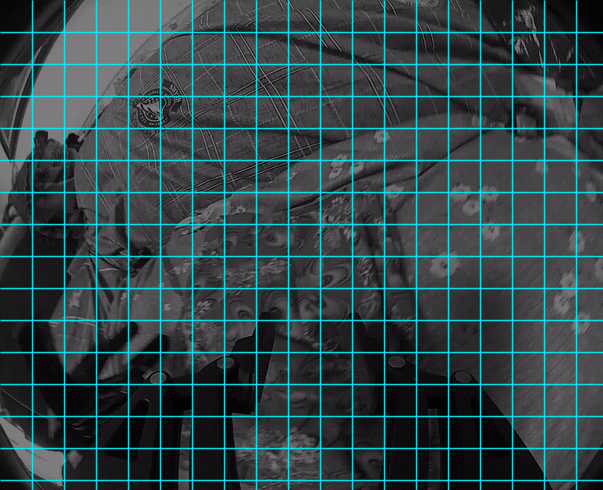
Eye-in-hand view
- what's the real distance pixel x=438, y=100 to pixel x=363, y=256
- Roughly 30.5 cm.
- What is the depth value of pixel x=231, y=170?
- Roughly 37.3 cm.
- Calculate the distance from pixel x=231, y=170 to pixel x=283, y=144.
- Roughly 10.4 cm.
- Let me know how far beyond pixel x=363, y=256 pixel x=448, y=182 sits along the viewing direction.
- Roughly 4.3 cm.
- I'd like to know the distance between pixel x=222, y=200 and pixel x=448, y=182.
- Roughly 34.0 cm.
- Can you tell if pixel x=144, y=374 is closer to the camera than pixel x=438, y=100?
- Yes.
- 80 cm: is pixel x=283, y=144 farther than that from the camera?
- No.
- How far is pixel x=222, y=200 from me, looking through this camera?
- Roughly 37.1 cm.
